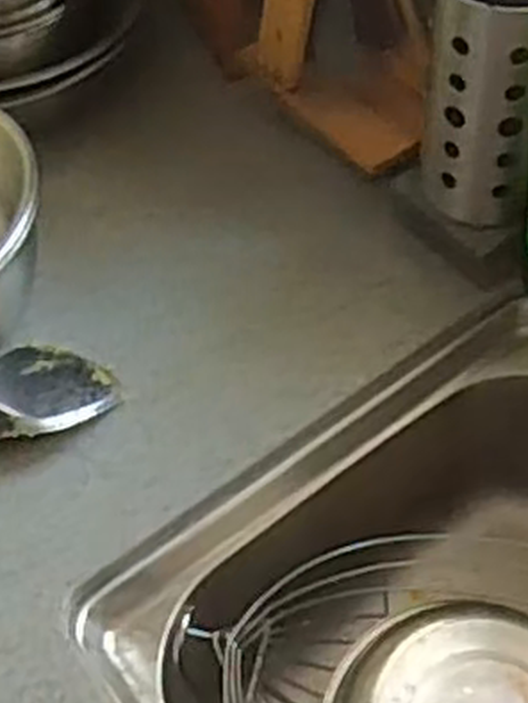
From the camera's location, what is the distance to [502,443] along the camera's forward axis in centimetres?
78.6

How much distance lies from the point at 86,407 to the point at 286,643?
220mm

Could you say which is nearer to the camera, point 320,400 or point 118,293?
point 320,400

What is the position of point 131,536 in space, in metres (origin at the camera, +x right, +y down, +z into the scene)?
(-0.081, 0.114, 0.671)

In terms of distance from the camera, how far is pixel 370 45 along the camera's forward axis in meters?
0.831

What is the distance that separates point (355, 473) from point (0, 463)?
250 mm

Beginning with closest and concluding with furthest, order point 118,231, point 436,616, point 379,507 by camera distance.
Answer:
1. point 436,616
2. point 379,507
3. point 118,231

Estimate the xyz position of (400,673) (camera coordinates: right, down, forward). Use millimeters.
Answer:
(87, 205, 680)

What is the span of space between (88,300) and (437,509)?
0.311m

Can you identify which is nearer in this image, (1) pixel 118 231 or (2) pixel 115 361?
(2) pixel 115 361

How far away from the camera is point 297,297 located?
0.787m

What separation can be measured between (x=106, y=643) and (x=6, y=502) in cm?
11.3

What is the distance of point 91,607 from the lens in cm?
67.0

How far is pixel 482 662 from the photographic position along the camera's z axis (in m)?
0.685

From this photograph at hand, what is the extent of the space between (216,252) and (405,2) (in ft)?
0.797

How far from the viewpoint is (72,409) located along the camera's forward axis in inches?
29.10

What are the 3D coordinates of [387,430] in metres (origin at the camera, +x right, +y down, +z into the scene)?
(0.088, 0.056, 0.749)

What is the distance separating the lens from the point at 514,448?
2.586ft

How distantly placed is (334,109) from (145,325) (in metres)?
0.248

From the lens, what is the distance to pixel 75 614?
661 mm

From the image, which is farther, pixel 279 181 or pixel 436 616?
pixel 279 181

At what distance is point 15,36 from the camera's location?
0.900 metres

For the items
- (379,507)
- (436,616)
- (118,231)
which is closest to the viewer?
(436,616)
